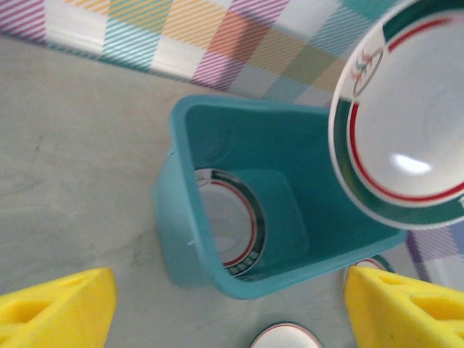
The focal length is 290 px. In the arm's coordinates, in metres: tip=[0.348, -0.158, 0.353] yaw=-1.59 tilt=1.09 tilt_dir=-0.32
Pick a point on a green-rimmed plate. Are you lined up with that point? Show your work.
Green-rimmed plate: pixel (396, 122)
Going straight down, the gripper lands at: (93, 332)
Error right in the image ~ 0.156 m
Error up in the image ~ 0.136 m
Image right, in the arm's axes = (cos(yaw), sin(yaw)) = (cos(-1.59), sin(-1.59)) = (-0.019, -1.000)
Image up, in the arm's axes = (-sin(yaw), cos(yaw)) = (1.000, -0.019)
Move = error right * image right + error up * image up = 0.156 * (-0.019, -1.000) + 0.136 * (1.000, -0.019) = (0.133, -0.159) m
Goal = tip + move = (0.348, -0.158) + (0.133, -0.159) = (0.481, -0.317) m
Distance to move = sqrt(0.133**2 + (-0.159)**2) = 0.207 m
Lined up (within 0.02 m)? 0.207 >= 0.02, so no
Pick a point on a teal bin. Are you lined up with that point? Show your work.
Teal bin: pixel (272, 144)
Going straight down, the gripper lands at: (93, 332)
Error right in the image ~ 0.207 m
Error up in the image ~ 0.278 m
Image right, in the arm's axes = (cos(yaw), sin(yaw)) = (cos(-1.59), sin(-1.59)) = (-0.019, -1.000)
Image up, in the arm's axes = (-sin(yaw), cos(yaw)) = (1.000, -0.019)
Move = error right * image right + error up * image up = 0.207 * (-0.019, -1.000) + 0.278 * (1.000, -0.019) = (0.274, -0.212) m
Goal = tip + move = (0.348, -0.158) + (0.274, -0.212) = (0.622, -0.370) m
Distance to move = sqrt(0.274**2 + (-0.212)**2) = 0.346 m
Lined up (within 0.02 m)? 0.346 >= 0.02, so no
